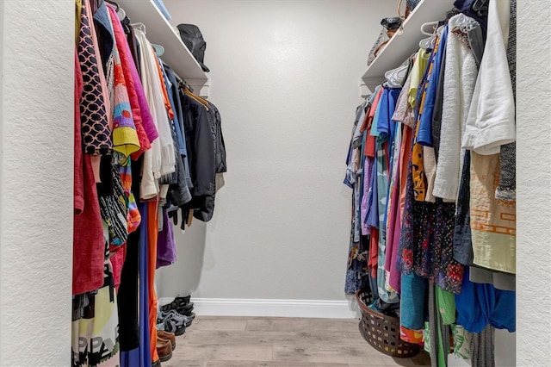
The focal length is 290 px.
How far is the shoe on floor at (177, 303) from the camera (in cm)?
196.8
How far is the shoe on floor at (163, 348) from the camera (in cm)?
150.2
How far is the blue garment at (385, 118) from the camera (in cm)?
146.4
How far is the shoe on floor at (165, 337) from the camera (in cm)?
159.7
